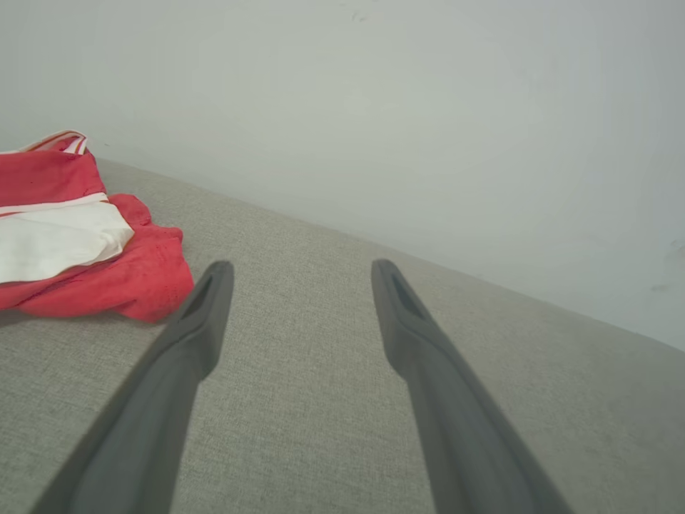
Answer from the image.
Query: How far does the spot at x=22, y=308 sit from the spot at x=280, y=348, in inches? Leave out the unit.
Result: 7
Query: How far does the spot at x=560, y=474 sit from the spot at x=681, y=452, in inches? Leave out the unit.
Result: 7
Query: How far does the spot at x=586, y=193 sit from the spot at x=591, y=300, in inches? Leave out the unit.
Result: 10
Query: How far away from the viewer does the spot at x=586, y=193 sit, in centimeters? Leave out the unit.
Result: 63
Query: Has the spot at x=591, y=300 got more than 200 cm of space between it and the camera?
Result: no
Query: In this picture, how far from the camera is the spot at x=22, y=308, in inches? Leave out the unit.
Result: 8
